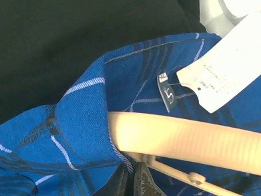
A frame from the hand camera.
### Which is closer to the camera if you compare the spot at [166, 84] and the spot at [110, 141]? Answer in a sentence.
Comparing the spot at [166, 84] and the spot at [110, 141], the smaller distance from the camera belongs to the spot at [110, 141].

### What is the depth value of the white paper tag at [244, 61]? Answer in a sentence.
Measured from the camera, the white paper tag at [244, 61] is 22.7 centimetres away.

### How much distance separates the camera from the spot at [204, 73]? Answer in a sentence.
The distance from the camera to the spot at [204, 73] is 23.7 centimetres.

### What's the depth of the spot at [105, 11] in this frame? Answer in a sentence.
The photo places the spot at [105, 11] at a depth of 23.6 centimetres.

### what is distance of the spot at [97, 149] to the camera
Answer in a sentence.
The distance from the camera to the spot at [97, 149] is 13.6 centimetres.

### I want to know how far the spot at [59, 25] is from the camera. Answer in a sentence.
The distance from the camera to the spot at [59, 25] is 24.0 centimetres.

